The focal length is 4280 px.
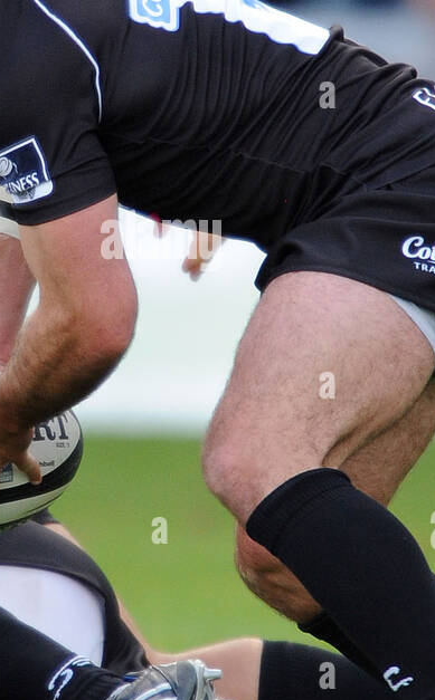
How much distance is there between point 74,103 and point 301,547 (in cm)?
72

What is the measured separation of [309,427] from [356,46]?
104 cm

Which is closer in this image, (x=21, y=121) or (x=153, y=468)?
(x=21, y=121)

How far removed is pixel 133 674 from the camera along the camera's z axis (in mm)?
6615

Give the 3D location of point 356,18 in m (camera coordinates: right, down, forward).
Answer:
(0.62, -1.49, 19.23)

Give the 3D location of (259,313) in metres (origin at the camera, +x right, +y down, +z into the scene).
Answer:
(0.06, -0.05, 6.35)

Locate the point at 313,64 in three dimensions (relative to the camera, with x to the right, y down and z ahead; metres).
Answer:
(0.15, -0.45, 6.70)

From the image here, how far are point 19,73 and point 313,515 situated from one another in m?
0.75

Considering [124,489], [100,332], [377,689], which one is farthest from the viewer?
[124,489]

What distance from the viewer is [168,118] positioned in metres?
6.39

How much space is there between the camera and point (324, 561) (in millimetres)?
5968

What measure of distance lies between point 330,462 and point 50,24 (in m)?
0.77

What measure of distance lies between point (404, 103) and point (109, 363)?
87cm

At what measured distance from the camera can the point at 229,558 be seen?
13762 mm

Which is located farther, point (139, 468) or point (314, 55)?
point (139, 468)

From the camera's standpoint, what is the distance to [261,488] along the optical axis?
6.11 metres

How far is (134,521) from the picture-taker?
1480cm

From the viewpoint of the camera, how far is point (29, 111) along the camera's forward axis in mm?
6032

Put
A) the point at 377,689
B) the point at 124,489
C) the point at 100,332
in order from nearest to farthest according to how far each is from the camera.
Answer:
the point at 100,332, the point at 377,689, the point at 124,489

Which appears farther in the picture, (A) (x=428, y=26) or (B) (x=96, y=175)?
(A) (x=428, y=26)

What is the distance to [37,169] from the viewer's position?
19.7 feet

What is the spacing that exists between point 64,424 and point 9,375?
80cm

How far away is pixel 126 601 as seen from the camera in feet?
38.7
